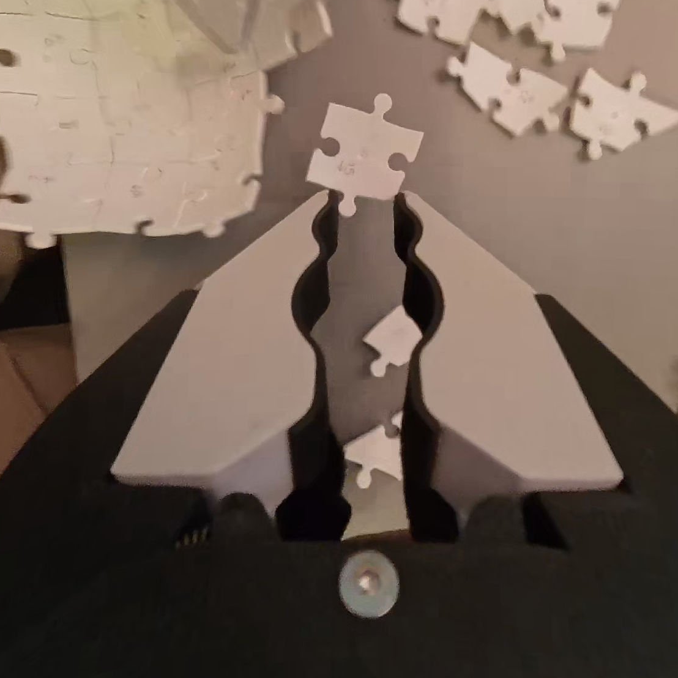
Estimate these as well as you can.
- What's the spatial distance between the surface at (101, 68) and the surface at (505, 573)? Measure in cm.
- 17.2 centimetres
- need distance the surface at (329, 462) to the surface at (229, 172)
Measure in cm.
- 10.7 centimetres
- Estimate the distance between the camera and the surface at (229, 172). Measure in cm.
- 14.7 centimetres
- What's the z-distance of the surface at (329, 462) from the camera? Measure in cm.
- 18.8 centimetres
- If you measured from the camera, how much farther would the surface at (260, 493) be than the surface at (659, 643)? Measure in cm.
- 2.4 centimetres
